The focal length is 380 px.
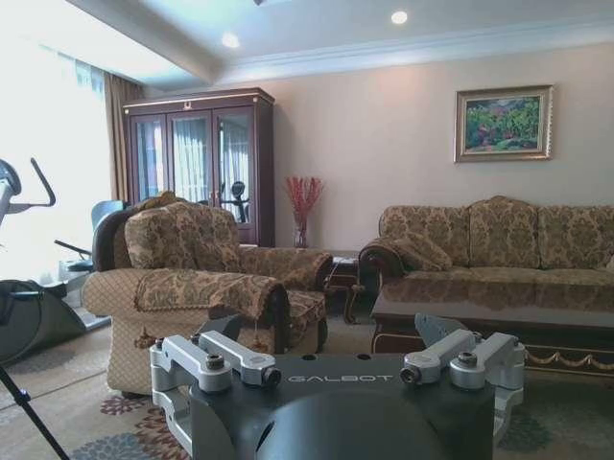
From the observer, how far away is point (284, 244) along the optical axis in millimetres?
3873

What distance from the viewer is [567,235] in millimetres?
2917

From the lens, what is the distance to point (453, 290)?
78.40 inches

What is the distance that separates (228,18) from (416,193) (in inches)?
86.35

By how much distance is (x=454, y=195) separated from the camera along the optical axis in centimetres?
343.5

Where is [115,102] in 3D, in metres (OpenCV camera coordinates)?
(-1.954, -1.362, 3.800)

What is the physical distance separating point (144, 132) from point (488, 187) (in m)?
3.363

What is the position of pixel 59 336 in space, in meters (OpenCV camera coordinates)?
(-1.699, 0.686, 2.555)

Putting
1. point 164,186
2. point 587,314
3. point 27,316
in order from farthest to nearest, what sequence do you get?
point 164,186, point 27,316, point 587,314

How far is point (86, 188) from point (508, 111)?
3911 millimetres

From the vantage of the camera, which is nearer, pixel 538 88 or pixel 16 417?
pixel 16 417

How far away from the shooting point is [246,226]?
3.564 m

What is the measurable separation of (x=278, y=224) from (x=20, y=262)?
219.6 centimetres

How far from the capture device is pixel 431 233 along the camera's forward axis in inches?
126.47

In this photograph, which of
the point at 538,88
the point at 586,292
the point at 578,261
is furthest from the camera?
the point at 538,88

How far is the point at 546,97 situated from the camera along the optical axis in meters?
3.154

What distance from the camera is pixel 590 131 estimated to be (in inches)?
122.29

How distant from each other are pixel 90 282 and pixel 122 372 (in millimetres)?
474

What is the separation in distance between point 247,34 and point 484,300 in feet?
9.607

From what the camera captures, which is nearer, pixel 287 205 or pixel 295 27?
pixel 295 27

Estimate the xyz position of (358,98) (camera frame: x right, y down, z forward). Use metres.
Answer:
(0.475, -1.317, 3.592)

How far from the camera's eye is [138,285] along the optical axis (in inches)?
63.38

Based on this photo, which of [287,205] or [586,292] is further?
[287,205]
